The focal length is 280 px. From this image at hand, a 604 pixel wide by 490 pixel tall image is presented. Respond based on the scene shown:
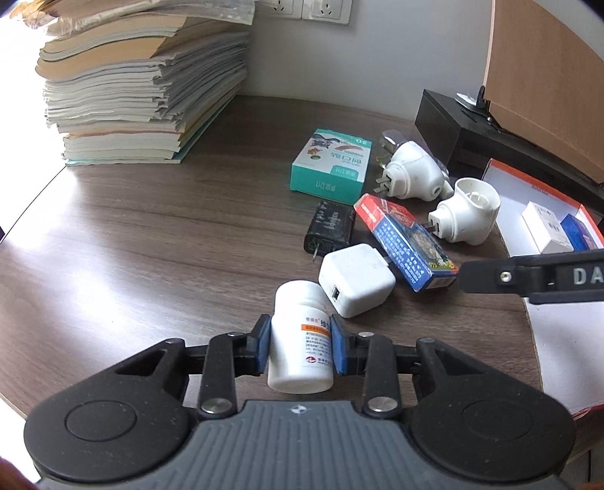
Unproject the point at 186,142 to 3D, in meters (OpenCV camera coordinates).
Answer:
(-0.149, -0.150, 0.324)

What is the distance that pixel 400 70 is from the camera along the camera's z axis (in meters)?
0.422

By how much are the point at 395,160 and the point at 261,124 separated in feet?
0.704

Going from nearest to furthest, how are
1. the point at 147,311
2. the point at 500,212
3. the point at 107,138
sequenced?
the point at 147,311, the point at 107,138, the point at 500,212

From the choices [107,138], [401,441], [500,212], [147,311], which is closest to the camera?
[401,441]

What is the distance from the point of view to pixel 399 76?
43.2 centimetres

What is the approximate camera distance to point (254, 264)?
21.7 centimetres

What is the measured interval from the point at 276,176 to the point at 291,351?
218mm

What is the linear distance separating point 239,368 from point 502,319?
0.226 meters

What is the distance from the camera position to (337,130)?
15.68 inches

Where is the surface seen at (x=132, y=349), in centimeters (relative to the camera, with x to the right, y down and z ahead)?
(-11.4, 6.2, 15.9)

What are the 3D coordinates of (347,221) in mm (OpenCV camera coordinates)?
(38, -29, 227)

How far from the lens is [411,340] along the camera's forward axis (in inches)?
7.26

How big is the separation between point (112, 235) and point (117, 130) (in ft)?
0.489

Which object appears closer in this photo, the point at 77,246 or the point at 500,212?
the point at 77,246

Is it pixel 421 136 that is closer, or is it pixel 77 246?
pixel 77 246

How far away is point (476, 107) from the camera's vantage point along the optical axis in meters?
0.355

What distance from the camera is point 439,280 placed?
0.189m

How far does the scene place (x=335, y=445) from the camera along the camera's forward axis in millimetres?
48

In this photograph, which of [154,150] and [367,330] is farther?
[154,150]

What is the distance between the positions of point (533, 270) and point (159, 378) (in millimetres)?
155

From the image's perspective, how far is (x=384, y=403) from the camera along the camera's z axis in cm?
6.1

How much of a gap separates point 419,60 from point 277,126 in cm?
31.0
